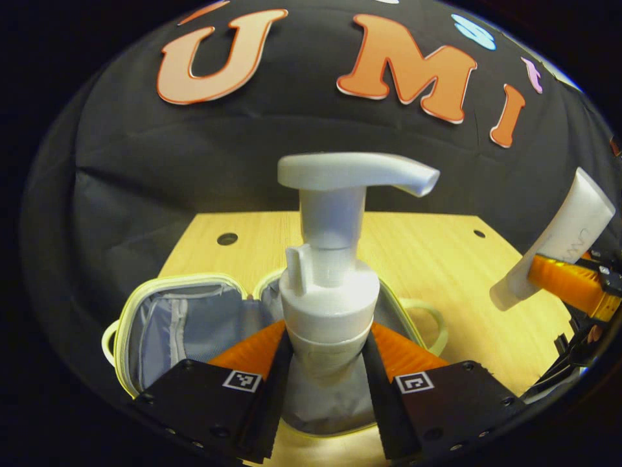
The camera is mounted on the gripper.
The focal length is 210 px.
Prompt: distance camera the surface at (238,316)
Answer in inches. Number only.
Response: 10.0

Prompt: Camera distance of the surface at (334,180)? Answer in inches. Number only.
Response: 2.5

Prompt: From this vantage point, how far off is the surface at (422,183)? Answer in inches. Number only.
Response: 2.4

Prompt: Checking: how far is the surface at (310,200) from my camera right now? Answer in inches. Number only.
Response: 2.8

Prompt: how far between the surface at (422,183) and the surface at (310,200)
Answer in inches. Number only.
Response: 1.6

